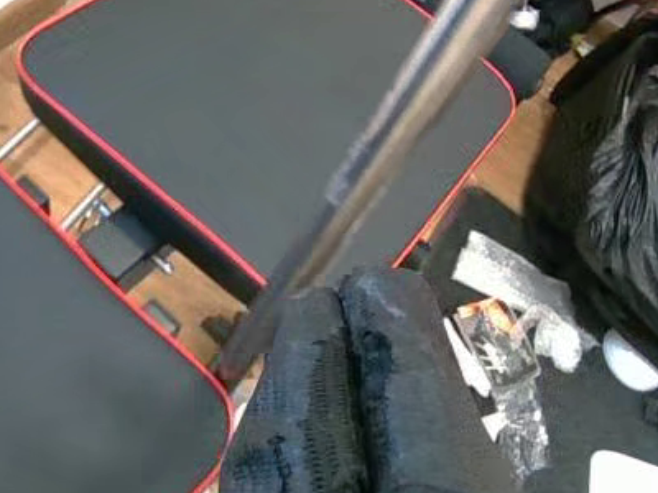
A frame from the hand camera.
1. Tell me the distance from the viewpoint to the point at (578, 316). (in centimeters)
100.0 cm
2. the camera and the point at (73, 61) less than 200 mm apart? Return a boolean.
False
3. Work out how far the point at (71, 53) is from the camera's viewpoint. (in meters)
0.406 m
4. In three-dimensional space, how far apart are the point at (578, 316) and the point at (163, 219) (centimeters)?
77.3 cm
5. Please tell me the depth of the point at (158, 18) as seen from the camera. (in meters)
0.433 m
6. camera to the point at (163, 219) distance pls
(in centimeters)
39.5 cm
